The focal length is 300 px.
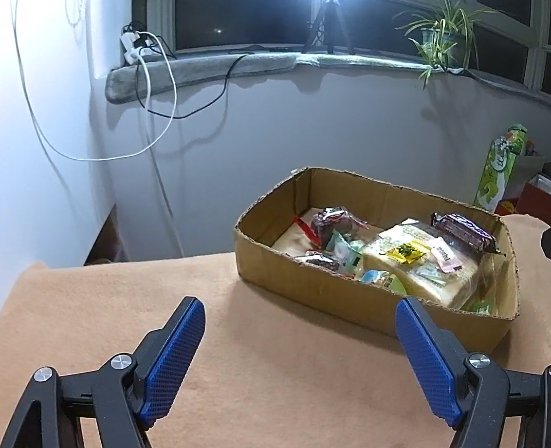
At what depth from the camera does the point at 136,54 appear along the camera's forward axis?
0.59 meters

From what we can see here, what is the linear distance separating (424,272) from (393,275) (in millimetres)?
30

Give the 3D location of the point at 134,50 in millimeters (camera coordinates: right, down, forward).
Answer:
(-359, -421, 590)

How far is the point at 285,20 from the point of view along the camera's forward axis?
116.1cm

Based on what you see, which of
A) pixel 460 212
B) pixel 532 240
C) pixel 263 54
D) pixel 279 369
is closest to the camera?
pixel 279 369

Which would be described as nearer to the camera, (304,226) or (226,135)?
(304,226)

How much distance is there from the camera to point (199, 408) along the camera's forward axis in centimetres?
18.8

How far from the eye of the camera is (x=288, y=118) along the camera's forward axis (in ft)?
2.14

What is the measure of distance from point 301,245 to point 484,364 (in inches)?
10.83

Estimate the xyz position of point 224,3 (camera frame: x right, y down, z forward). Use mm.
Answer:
(-256, -993, 1077)

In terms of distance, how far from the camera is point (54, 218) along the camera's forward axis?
41.4 centimetres

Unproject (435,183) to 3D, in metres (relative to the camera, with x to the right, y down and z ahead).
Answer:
(0.481, -0.122, 0.807)

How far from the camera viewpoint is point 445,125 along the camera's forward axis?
70.4 centimetres

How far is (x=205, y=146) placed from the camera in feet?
2.17

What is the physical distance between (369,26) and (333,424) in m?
1.55

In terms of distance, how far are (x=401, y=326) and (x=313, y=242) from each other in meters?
0.22

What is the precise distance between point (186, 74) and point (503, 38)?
1.89 metres

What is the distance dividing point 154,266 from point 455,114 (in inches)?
32.10

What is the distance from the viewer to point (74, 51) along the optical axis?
42.8 centimetres

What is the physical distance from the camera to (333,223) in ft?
1.04

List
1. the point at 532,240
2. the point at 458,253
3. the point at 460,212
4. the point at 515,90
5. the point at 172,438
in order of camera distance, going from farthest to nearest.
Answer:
the point at 515,90 → the point at 532,240 → the point at 460,212 → the point at 458,253 → the point at 172,438

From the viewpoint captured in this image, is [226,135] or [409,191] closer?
[409,191]

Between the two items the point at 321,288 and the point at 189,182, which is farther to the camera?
the point at 189,182
